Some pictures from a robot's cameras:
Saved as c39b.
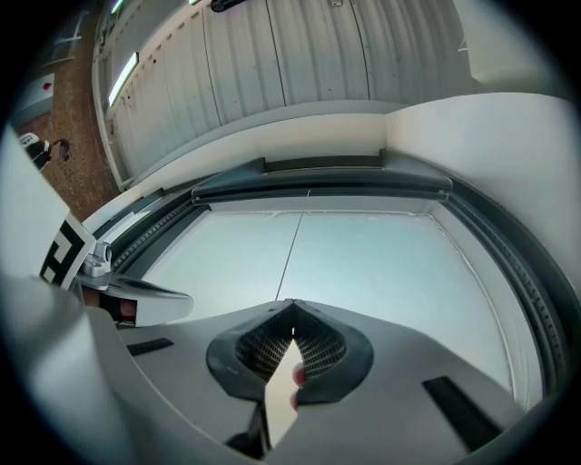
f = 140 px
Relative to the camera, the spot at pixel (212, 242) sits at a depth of thirty-three centimetres.
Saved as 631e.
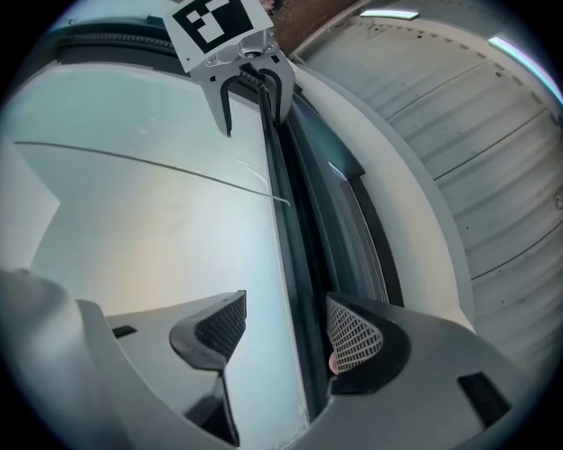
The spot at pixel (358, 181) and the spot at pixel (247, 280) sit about ninety centimetres from each other.
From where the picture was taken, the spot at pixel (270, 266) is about eighteen centimetres away.
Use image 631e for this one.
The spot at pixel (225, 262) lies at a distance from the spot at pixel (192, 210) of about seven centimetres.
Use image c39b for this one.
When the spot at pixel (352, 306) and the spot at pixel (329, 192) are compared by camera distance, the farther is the spot at pixel (329, 192).
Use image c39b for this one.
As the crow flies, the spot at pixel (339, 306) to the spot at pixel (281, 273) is eleven centimetres.
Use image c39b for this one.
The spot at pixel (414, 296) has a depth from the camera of fifteen centimetres.
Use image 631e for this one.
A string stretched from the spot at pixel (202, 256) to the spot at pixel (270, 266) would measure nine centimetres.
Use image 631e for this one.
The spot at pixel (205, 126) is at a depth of twenty centimetres.
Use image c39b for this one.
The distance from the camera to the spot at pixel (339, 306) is seventeen centimetres.
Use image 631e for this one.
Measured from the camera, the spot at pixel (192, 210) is fourteen centimetres away.
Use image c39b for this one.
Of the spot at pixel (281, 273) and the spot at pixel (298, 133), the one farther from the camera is the spot at pixel (298, 133).
